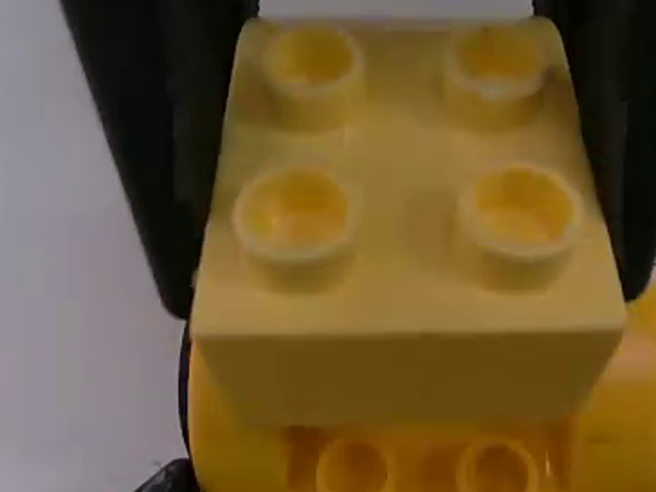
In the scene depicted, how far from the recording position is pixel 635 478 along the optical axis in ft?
0.245

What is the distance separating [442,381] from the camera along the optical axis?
0.063 meters

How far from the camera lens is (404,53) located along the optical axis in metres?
0.070

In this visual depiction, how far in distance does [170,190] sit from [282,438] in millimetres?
32

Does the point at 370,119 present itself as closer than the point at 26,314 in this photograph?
Yes

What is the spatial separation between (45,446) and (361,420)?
62 millimetres

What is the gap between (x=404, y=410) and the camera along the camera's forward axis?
68 mm

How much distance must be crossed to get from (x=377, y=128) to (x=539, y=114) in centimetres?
1.7

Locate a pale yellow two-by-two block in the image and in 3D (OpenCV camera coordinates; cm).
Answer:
(408, 204), at (0.7, -0.4, 6.2)

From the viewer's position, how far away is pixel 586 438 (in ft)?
0.245

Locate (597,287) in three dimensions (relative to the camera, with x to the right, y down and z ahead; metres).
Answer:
(0.023, 0.004, 0.058)

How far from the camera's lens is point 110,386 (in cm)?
11.5

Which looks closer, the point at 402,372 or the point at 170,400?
the point at 402,372

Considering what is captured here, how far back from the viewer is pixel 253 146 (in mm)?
64

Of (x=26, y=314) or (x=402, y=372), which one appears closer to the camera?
(x=402, y=372)

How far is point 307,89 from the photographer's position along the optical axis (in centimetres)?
6.5

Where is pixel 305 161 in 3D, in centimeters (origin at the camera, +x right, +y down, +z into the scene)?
(-0.2, -0.8, 6.4)

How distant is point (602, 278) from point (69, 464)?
85 mm
